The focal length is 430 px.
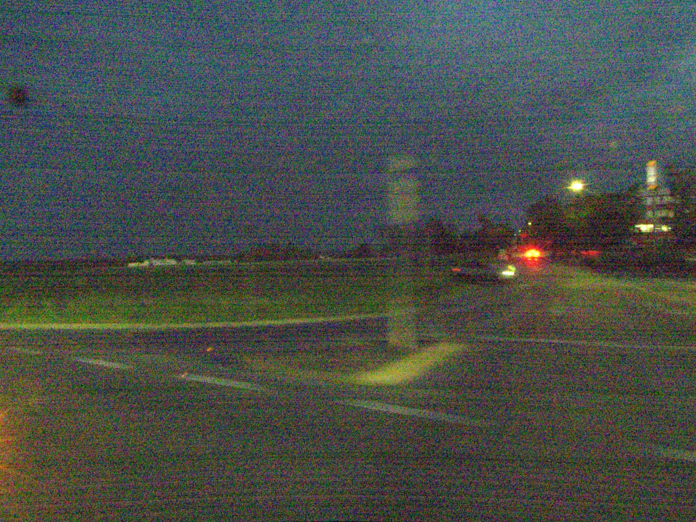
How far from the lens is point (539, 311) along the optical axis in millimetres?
15850

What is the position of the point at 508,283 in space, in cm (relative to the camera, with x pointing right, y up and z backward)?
(1205, -162, -3235)

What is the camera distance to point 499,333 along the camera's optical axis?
35.6ft

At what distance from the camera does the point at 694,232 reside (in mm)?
79332

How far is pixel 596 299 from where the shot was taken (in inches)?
766

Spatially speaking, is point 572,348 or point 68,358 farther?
point 572,348

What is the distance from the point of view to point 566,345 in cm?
902

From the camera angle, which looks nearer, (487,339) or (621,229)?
(487,339)

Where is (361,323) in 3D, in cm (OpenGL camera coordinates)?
(42, -191, -1344)

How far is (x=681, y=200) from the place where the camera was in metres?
80.0

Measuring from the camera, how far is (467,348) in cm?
879

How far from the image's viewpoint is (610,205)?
143ft

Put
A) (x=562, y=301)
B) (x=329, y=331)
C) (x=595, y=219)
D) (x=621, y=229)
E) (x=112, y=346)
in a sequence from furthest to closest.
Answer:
(x=595, y=219), (x=621, y=229), (x=562, y=301), (x=329, y=331), (x=112, y=346)

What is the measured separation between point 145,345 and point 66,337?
292 cm

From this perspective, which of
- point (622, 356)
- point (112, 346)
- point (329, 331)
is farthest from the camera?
point (329, 331)

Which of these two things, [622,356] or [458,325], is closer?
[622,356]

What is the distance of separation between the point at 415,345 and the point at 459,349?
1.09 meters

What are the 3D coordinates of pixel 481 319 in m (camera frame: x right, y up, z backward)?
(4.31, -1.83, -13.79)

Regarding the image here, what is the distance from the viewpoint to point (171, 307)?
14.7 meters

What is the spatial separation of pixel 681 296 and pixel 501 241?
55.2 meters

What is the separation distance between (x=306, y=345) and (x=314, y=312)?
6247 millimetres

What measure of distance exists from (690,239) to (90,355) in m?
98.9

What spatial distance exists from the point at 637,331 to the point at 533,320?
122 inches
